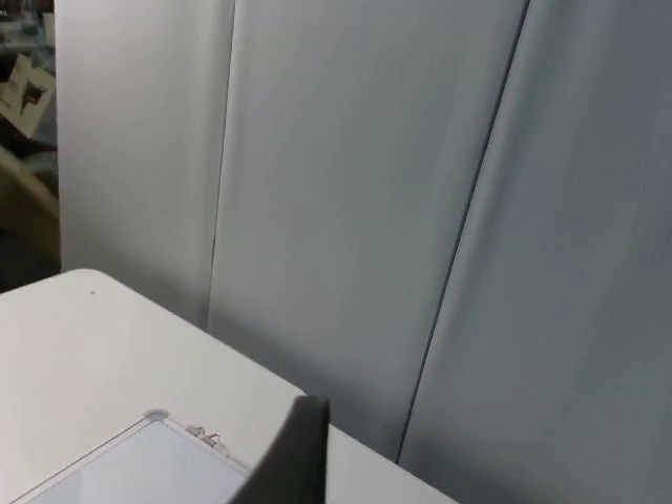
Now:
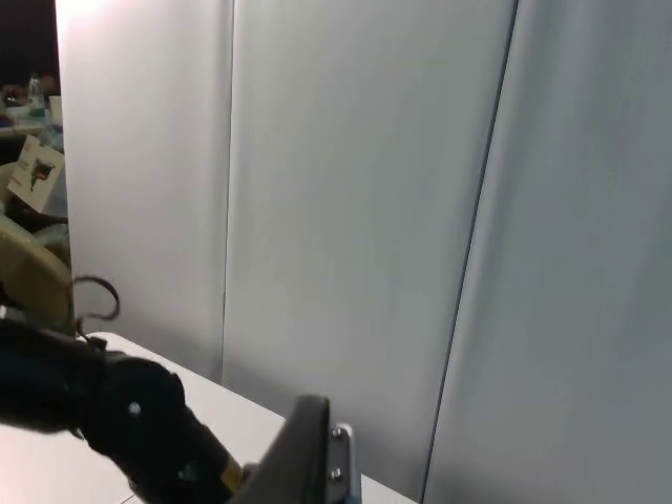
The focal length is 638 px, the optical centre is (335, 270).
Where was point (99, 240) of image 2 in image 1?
[87, 176]
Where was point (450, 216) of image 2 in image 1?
[451, 182]
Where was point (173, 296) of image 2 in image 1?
[162, 239]
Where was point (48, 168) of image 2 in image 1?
[40, 92]
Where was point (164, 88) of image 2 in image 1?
[161, 21]
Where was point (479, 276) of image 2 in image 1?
[474, 245]
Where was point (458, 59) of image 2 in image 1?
[473, 16]
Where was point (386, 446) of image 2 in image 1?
[367, 404]
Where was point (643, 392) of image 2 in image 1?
[627, 373]
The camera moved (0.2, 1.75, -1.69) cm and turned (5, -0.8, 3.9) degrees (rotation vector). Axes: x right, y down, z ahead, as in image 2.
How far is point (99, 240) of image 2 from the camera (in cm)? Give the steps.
Match in image 1: (87, 176)
Lens distortion: small
Corrected for the turn = (87, 176) rotated by (-5, 0.8, -3.9) degrees = (95, 249)
Disparity in y = 249 - 240 = 9 px, too small to triangulate
Depth by eye ~ 118.2 cm
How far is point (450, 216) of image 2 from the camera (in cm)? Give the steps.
Match in image 1: (451, 182)
Lens distortion: small
Corrected for the turn = (451, 182) rotated by (-5, 0.8, -3.9) degrees = (455, 230)
Disparity in y = 230 - 216 = 14 px
Pixels from centre = 230 - 270 = -40 px
Depth = (focal length * move down - pixels from centre * move ahead) / disparity = (638 * 1.75 - (-40) * (-1.69)) / 14 = (1116.5 - 67.6) / 14 = 1048.9 / 14 = 74.9 cm
